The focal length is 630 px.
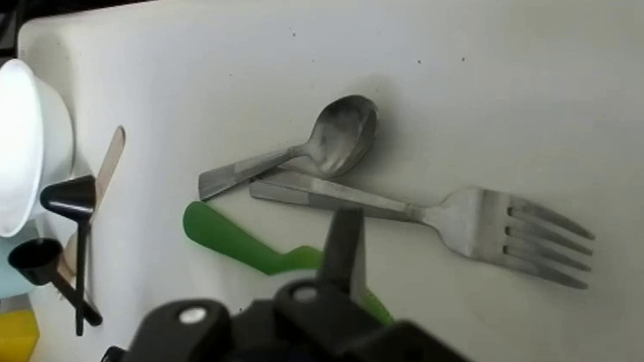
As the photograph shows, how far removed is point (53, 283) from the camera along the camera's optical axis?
511 millimetres

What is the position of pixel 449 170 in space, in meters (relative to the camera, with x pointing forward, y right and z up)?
(0.240, 0.049, 0.004)

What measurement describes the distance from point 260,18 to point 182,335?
0.257 metres

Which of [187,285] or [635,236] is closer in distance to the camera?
[635,236]

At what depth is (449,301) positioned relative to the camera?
0.239 meters

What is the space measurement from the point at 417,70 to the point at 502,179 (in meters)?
0.061

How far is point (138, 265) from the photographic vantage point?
0.440 meters

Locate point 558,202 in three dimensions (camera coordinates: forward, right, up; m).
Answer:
(0.204, 0.079, -0.007)

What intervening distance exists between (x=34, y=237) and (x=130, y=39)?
0.699 ft

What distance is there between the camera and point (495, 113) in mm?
224

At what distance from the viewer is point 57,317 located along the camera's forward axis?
1.788ft

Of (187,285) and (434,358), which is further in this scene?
(187,285)

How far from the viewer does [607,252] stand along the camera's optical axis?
19.1 cm

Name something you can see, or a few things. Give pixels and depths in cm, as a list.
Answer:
- yellow sponge [5, 353]: 57.2 cm
- metal spoon [345, 133]: 27.1 cm
- green utensil [232, 237]: 34.8 cm
- metal fork [468, 220]: 23.2 cm
- white bowl [22, 147]: 55.4 cm

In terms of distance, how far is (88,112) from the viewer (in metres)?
0.508

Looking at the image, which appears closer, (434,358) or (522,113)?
(434,358)

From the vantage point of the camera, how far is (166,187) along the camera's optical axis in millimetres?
413

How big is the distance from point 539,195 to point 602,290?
38 mm
